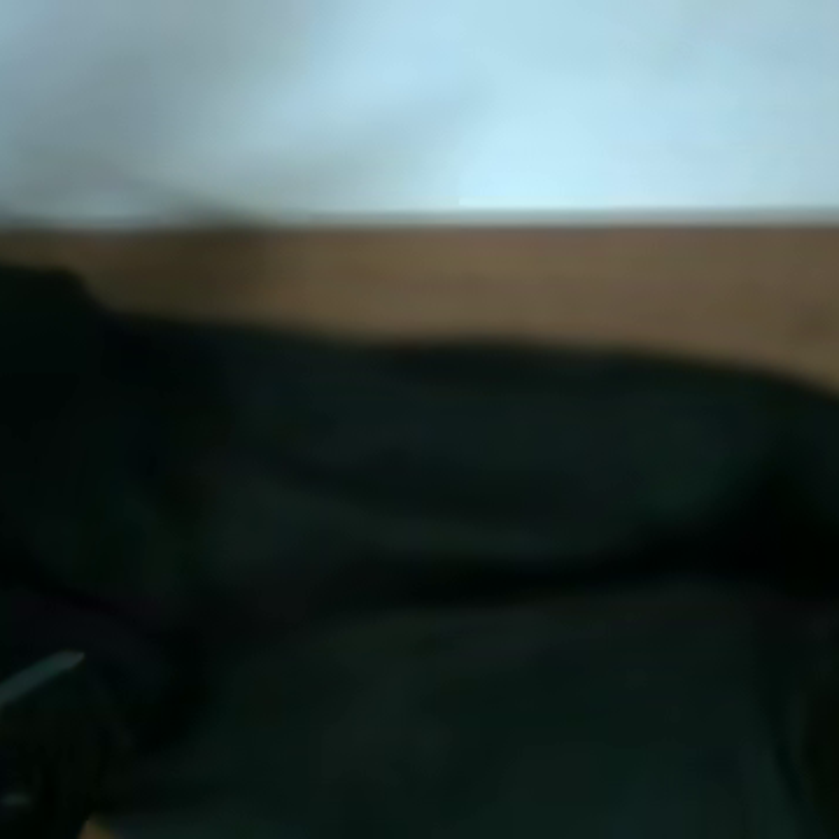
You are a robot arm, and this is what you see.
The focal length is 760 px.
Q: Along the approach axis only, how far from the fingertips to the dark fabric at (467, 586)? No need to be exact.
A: 23 centimetres
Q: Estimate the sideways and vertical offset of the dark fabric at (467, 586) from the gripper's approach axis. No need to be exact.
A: right: 1 centimetre and down: 16 centimetres
